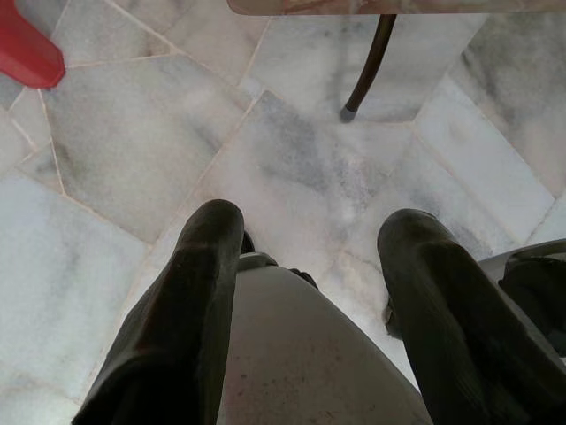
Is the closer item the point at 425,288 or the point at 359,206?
the point at 425,288

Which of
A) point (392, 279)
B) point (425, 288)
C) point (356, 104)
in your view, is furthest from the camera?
point (356, 104)

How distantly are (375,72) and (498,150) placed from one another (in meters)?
0.327

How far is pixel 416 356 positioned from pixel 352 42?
2.216 feet

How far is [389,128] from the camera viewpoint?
2.175 feet

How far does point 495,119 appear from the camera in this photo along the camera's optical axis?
0.689m

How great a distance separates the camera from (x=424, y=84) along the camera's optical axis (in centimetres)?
67.2

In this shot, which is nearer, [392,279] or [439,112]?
[392,279]

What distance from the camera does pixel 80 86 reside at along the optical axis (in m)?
0.612

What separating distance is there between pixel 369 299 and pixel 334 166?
9.77 inches

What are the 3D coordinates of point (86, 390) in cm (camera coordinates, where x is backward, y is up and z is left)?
(-60.5, -30.0, 33.1)

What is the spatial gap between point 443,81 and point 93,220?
2.222 ft

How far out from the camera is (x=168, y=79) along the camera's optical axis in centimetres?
62.4

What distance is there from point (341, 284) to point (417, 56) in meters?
0.446

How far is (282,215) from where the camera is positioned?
25.12 inches

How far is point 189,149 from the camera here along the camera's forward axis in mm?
623

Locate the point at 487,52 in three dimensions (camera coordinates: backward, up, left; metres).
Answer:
(-0.687, 0.306, -0.392)

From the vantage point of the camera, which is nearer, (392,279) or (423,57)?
(392,279)

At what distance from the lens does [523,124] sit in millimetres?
695

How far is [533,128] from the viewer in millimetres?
697

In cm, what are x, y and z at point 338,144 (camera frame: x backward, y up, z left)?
(-65.2, 12.2, -9.8)

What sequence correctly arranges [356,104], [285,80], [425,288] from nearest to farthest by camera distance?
[425,288], [356,104], [285,80]

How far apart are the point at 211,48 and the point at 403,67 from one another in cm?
35.1
